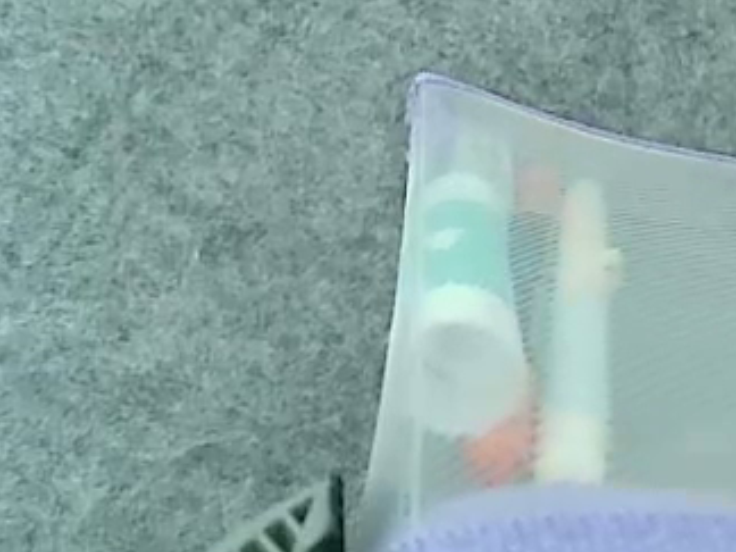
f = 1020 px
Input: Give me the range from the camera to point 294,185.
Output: approx. 0.273 m
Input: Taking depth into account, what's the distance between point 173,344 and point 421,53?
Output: approx. 0.103 m
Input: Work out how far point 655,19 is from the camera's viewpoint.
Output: approx. 0.304 m
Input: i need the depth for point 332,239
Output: approx. 0.275 m
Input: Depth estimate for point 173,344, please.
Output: approx. 0.262 m
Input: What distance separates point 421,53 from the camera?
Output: approx. 0.285 m
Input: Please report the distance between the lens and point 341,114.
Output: approx. 0.278 m
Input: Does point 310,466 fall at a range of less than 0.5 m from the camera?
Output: yes
